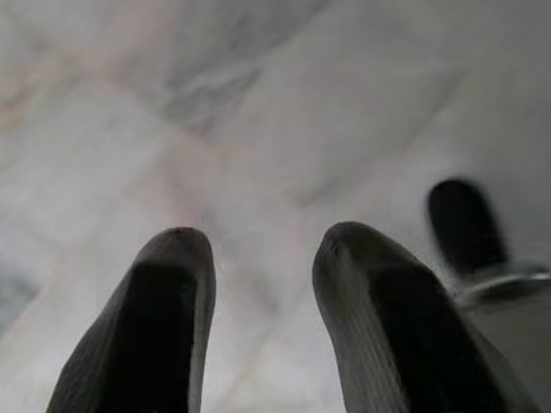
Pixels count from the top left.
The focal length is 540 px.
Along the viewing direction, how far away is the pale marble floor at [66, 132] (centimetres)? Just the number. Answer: 74.3
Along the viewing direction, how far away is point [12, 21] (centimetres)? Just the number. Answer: 75.5
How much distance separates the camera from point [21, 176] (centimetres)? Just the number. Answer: 75.2
